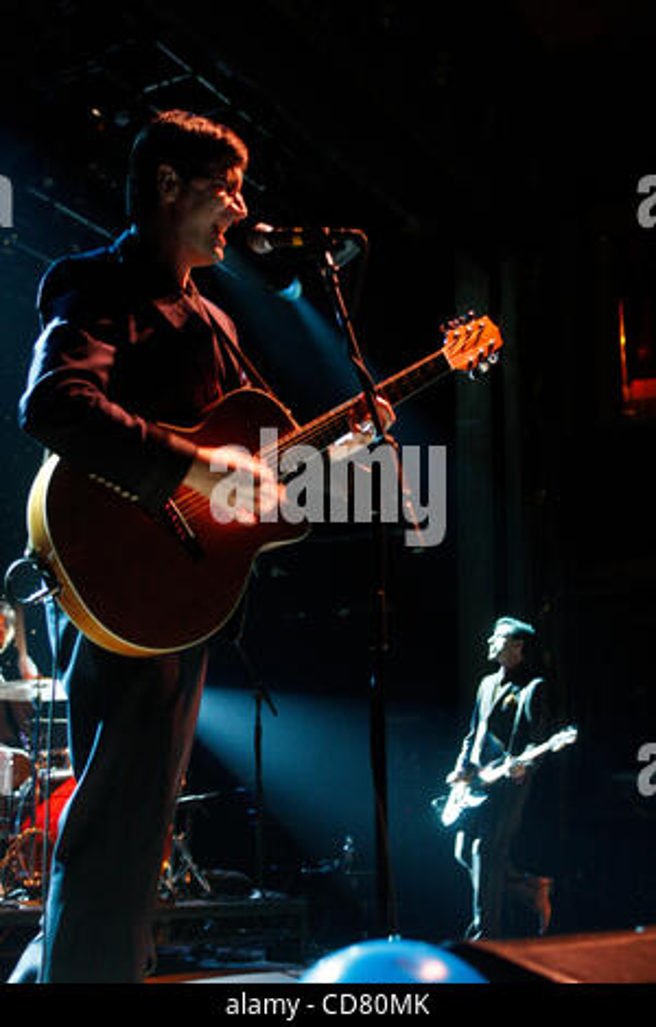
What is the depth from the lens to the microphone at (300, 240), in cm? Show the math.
Edge pixels: (246, 241), (366, 248)
True size across the line of sight ≈ 32.6 cm
Size in pixels = √((366 - 246)² + (248 - 241)²) = 120 px
Focal length ≈ 990 px
Depth = focal length × true size / size in pixels = 990 × 32.6 / 120 = 268.9 cm
